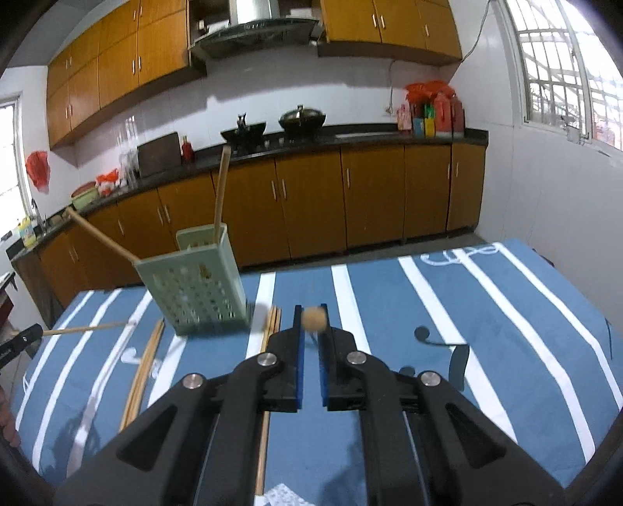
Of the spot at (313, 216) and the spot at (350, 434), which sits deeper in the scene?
the spot at (313, 216)
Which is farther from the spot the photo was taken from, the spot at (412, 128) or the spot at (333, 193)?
the spot at (412, 128)
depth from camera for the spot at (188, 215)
approx. 4.5 feet
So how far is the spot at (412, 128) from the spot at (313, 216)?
approx. 3.8 feet
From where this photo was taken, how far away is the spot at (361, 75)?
approx. 5.0 feet
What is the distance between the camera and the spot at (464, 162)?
approx. 4.5 feet
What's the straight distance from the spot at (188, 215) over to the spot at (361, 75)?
approx. 5.6 feet
